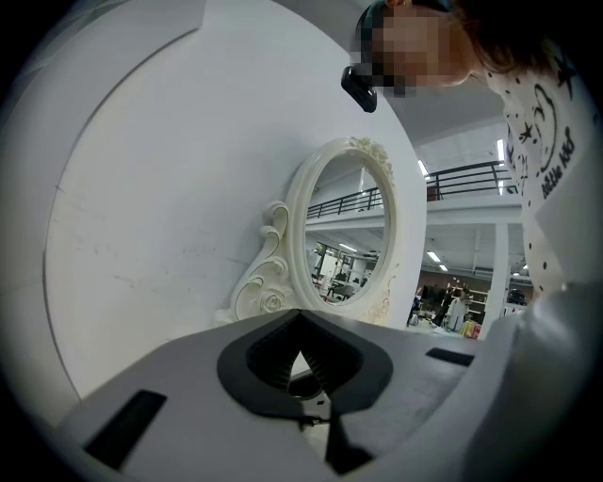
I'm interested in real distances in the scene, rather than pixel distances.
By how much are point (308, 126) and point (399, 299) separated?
94.4cm

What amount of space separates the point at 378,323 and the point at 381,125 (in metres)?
1.044

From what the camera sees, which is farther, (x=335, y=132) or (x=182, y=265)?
(x=335, y=132)

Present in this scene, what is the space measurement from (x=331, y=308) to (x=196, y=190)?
1.622ft

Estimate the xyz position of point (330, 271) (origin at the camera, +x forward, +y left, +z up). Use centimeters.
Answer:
(44.0, -9.2, -9.4)

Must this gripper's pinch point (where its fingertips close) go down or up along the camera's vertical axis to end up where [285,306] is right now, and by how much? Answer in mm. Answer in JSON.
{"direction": "down", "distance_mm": 112}

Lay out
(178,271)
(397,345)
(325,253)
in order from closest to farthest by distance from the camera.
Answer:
(397,345)
(178,271)
(325,253)

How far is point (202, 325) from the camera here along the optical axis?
0.939 feet

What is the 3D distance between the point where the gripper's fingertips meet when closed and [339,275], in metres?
0.381

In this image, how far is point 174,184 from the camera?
0.252 metres

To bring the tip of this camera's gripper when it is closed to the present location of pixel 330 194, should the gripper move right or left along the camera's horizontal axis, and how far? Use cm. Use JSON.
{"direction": "right", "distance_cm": 8.2}

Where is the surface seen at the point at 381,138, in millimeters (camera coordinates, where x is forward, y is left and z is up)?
(600, -424, 550)

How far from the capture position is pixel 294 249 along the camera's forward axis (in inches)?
13.29

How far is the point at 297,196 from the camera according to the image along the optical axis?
0.338 m

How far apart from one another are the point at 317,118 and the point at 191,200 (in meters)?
0.487

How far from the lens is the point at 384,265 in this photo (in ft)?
1.840

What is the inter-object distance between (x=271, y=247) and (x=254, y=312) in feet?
0.521

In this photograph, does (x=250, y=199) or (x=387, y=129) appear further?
(x=387, y=129)

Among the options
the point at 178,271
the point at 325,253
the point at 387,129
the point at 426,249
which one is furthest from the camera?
the point at 426,249

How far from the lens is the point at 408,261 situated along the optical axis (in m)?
0.744

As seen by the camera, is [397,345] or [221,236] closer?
[397,345]

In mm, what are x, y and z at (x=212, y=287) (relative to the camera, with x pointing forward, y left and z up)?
(303, 215, -111)

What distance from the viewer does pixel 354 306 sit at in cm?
48.5

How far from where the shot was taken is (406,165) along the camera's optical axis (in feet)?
2.479

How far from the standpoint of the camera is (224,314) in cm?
28.3

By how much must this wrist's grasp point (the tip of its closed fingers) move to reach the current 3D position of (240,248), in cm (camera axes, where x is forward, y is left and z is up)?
(22.3, 15.6, 3.8)

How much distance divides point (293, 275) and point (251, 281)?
103mm
